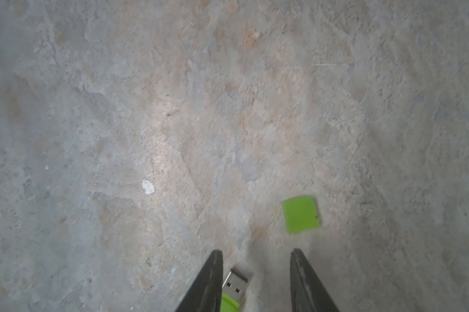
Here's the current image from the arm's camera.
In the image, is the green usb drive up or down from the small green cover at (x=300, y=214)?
Down

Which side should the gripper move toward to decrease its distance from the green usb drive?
Left

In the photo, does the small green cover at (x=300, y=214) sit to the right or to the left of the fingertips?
Right

